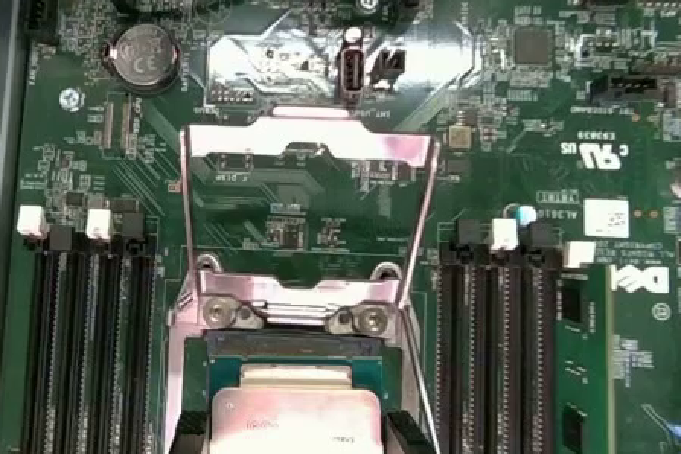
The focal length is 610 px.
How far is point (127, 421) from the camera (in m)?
0.182
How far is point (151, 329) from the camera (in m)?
0.185
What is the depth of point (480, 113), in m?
0.190
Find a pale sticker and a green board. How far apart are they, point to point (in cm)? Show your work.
Pale sticker: pixel (605, 215), depth ≈ 18.4 cm
Green board: pixel (509, 60), depth ≈ 19.1 cm
Difference across the image ≈ 5.6 cm
Depth difference = 19.1 − 18.4 = 0.7 cm
Total distance = √(difference across the image² + depth difference²) = √(5.6² + 0.7²) = 5.6 cm
